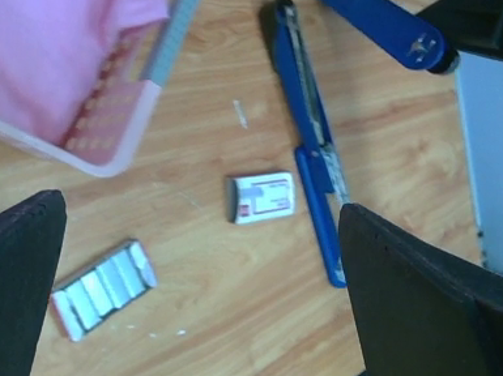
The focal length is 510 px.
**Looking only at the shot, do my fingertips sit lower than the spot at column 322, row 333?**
No.

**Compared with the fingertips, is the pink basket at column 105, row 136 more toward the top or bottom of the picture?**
Top.

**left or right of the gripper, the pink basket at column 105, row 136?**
Left.

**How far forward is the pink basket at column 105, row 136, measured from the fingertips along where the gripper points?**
0.115 metres.

